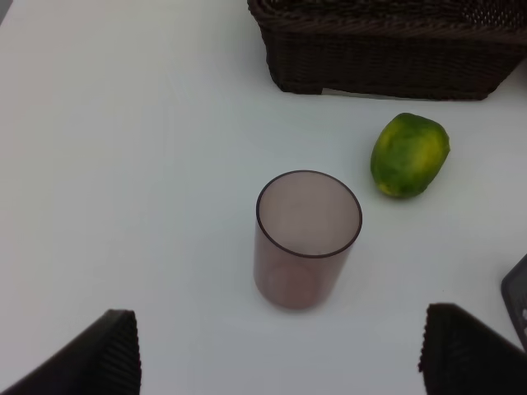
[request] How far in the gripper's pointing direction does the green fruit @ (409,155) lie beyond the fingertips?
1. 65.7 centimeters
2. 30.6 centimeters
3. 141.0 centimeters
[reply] 2.
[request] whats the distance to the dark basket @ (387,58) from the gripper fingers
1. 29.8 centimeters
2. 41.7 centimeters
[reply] 2.
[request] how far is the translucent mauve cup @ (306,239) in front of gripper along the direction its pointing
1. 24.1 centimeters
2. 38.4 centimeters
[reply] 1.
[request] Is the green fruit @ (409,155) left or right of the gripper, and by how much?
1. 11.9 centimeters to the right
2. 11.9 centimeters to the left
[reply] 1.
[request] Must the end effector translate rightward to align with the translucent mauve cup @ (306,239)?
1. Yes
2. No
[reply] 1.
